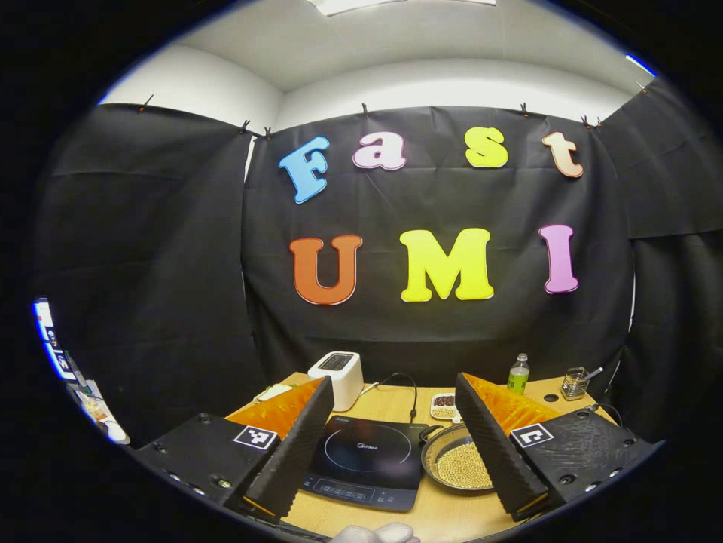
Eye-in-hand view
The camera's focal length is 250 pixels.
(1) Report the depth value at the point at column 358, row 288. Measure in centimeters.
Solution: 90.3 cm, roughly.
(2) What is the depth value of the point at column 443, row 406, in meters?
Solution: 0.584 m or so.
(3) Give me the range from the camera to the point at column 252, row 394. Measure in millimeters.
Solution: About 902 mm.
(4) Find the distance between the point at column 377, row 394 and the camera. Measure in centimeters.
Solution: Around 72.5 cm.
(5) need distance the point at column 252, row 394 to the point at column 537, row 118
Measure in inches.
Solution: approx 78.7 in
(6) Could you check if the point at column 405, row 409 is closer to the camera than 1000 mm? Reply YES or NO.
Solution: YES
